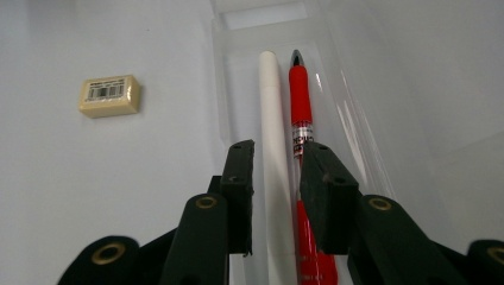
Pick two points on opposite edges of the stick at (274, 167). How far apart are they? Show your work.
Real span ≈ 1.3 cm
Endpoints: (263, 168), (287, 167)
Span in the image = √((287 - 263)² + (168 - 167)²) = 24 px
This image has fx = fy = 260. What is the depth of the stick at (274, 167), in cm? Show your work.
Depth = focal length · real span / span in the image = 260 · 1.3 / 24 = 14.1 cm
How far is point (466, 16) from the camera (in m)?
0.175
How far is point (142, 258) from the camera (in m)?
0.059
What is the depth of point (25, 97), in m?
0.179
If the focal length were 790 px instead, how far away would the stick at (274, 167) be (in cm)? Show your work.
Depth = focal length · real span / span in the image = 790 · 1.3 / 24 = 42.8 cm
